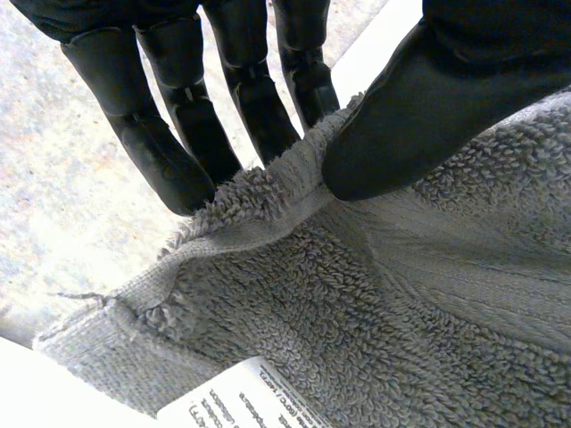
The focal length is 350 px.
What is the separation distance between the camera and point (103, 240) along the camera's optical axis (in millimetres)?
496

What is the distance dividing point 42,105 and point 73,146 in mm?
58

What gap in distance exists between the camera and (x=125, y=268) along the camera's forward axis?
51.7cm

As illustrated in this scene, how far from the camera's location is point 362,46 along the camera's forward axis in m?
0.54

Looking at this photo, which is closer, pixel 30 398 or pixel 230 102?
pixel 30 398

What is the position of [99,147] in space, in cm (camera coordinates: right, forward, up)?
(-25.2, 46.9, 9.4)

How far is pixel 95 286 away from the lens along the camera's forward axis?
0.51m

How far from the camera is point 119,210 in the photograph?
1.628 ft

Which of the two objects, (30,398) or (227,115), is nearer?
(30,398)

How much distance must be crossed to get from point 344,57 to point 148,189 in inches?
14.69

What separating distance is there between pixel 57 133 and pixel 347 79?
1.292 feet

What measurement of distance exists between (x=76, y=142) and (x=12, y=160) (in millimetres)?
76

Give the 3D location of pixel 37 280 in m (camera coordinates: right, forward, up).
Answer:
(-0.339, 0.474, -0.087)

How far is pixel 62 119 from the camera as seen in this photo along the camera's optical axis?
445 mm

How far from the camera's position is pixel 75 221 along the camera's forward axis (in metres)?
0.48

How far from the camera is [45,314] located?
48.6 centimetres

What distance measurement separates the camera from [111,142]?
0.47 m

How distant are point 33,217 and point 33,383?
0.21 metres

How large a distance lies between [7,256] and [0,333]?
0.11m

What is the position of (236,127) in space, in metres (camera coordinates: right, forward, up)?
(-0.076, 0.537, 0.137)
